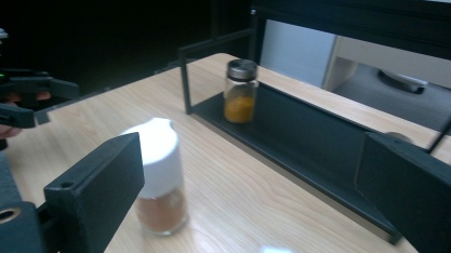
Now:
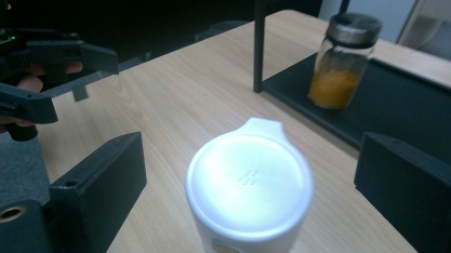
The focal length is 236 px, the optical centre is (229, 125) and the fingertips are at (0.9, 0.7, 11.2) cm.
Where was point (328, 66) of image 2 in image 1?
[231, 93]
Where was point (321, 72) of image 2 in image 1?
[228, 98]
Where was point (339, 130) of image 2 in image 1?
[241, 136]
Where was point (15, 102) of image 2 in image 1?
[9, 114]
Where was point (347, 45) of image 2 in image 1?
[239, 80]
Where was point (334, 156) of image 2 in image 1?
[236, 154]
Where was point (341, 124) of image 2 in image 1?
[241, 133]
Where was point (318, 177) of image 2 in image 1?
[223, 167]
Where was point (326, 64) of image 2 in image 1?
[230, 92]
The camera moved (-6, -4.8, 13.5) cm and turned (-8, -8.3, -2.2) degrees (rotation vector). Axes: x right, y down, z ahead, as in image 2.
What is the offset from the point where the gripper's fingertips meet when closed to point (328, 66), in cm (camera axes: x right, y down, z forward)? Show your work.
Same point in image 1: (231, 93)
Lens distortion: small
With the camera's turn undone = (231, 93) rotated by (8, 8.3, 2.2) degrees = (268, 59)
Shift in x = 268 − 328 = -60 px
Pixels from centre = 268 − 229 = 39 px
Depth = (focal length × move right − pixels from centre × move ahead) / shift = (236 × (-6) − 39 × 13.5) / (-60) = (-1416 − 526.5) / (-60) = -1942.5 / (-60) = 32.4 cm
Right of the camera = (x − centre x) × depth / focal length = (328 − 229) × 32.4 / 236 = 13.6 cm
Down from the camera = (y − centre y) × depth / focal length = (66 − 125) × 32.4 / 236 = -8.1 cm
Offset = (right, down, depth) − fingertips = (13.6, -8.1, 32.4) − (0.9, 0.7, 11.2) = (12.7, -8.8, 21.2) cm
Is that point where the fingertips would close? no
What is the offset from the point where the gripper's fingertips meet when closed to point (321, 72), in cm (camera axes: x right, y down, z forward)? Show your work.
Same point in image 1: (228, 98)
Lens distortion: small
With the camera's turn undone = (228, 98) rotated by (8, 8.3, 2.2) degrees = (265, 64)
Shift in x = 265 − 321 = -56 px
Pixels from centre = 265 − 229 = 36 px
Depth = (focal length × move right − pixels from centre × move ahead) / shift = (236 × (-6) − 36 × 13.5) / (-56) = (-1416 − 486) / (-56) = -1902 / (-56) = 34.0 cm
Right of the camera = (x − centre x) × depth / focal length = (321 − 229) × 34.0 / 236 = 13.3 cm
Down from the camera = (y − centre y) × depth / focal length = (72 − 125) × 34.0 / 236 = -7.6 cm
Offset = (right, down, depth) − fingertips = (13.3, -7.6, 34.0) − (0.9, 0.7, 11.2) = (12.4, -8.3, 22.8) cm
Is that point where the fingertips would close? no
